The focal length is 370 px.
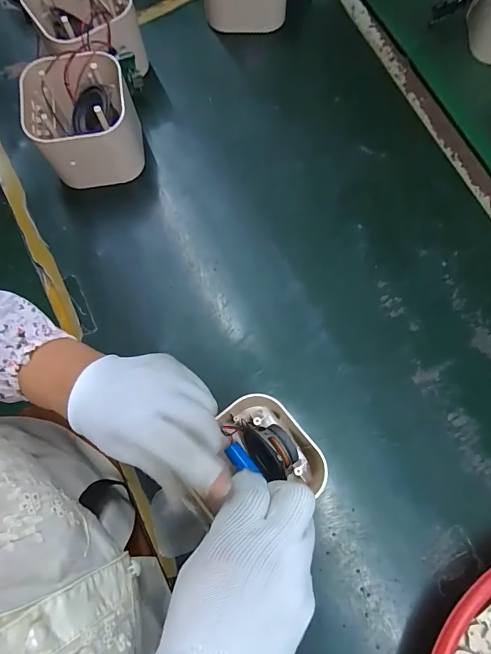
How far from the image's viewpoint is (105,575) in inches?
8.65

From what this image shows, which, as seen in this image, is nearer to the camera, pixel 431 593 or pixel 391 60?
pixel 431 593

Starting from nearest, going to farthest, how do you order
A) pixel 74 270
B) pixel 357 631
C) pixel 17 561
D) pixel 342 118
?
pixel 17 561
pixel 357 631
pixel 74 270
pixel 342 118

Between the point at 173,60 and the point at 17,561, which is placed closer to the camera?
the point at 17,561

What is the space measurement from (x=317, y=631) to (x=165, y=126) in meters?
0.496

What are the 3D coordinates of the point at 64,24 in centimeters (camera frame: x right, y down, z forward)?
(-16.2, -26.8, 39.3)

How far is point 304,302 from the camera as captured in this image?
0.357 meters

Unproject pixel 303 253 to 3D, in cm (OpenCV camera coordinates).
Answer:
(5.8, -6.7, 37.3)

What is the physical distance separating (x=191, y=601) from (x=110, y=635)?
67 millimetres

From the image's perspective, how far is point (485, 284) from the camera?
1.146 feet

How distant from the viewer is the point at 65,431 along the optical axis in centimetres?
39.3

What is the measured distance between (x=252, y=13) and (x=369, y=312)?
0.336 metres

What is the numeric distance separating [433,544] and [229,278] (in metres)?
0.293

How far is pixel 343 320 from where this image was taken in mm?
347

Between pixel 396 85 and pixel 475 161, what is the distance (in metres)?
0.119

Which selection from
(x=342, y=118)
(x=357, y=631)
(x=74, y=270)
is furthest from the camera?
(x=342, y=118)

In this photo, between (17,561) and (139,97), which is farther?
(139,97)

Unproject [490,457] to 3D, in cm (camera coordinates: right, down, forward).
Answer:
(21.0, 11.3, 29.7)

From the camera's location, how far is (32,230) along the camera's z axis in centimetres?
39.1

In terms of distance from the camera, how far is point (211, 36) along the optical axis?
0.459 metres

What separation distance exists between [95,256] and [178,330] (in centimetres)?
11.1

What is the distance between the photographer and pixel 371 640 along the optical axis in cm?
25.5

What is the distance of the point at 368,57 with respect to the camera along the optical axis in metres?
0.449
